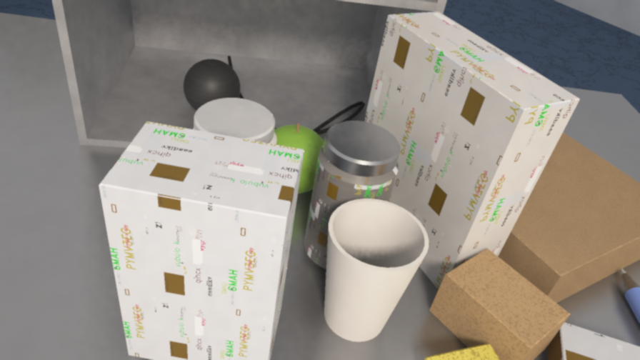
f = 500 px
Tell me whether the point at (x=105, y=75) is closer to the camera than the cup near (x=362, y=283). Answer yes or no.
no
Quick one: depth of the box near (x=497, y=308)? Use metres. A rough figure will do. Reply in plain English.
The distance from the camera to the box near (x=497, y=308) is 0.39m.
Depth to the jar near (x=348, y=176), please. Use metres. A rough figure will do. Reply in plain English.
The distance from the camera to the jar near (x=348, y=176) is 0.39m.
how far behind the point at (x=343, y=281), depth-wise, is the point at (x=425, y=186)? Use metres. A rough figure will do. Reply in plain English.
The camera's distance to the point at (x=425, y=186) is greater than its distance to the point at (x=343, y=281) by 0.09m.
How far off is the point at (x=78, y=208) from whoever took this picture? Use metres. A rough figure will do. Reply in plain English.
From the lens, the point at (x=78, y=208) is about 0.48m away.
i need the depth for the point at (x=230, y=93)
Use metres. A rough figure will do. Reply in plain English.
The range from the camera to the point at (x=230, y=93) is 0.59m.
Taking depth into account, what's the distance between the box near (x=497, y=308) and the point at (x=230, y=93)? Use metres. A rough figure will do. Reply in plain English.
The 3D distance between the box near (x=497, y=308) and the point at (x=230, y=93) comes to 0.37m.
When you look at this picture and think about how far things are from the camera, which would you say is nearer, the point at (x=187, y=37) or the point at (x=362, y=134)? Reply in plain English.
Of the two, the point at (x=187, y=37) and the point at (x=362, y=134), the one nearest the camera is the point at (x=362, y=134).
